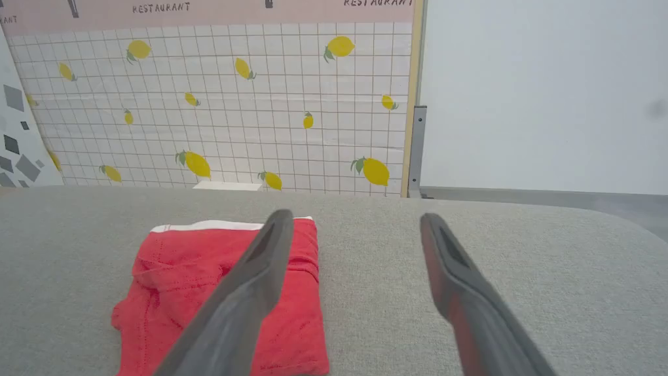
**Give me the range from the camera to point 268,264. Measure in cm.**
~8.3 cm

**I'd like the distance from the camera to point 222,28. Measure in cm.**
~87.8 cm

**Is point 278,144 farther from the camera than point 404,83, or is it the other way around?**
point 278,144

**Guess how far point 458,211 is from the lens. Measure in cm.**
~43.9 cm

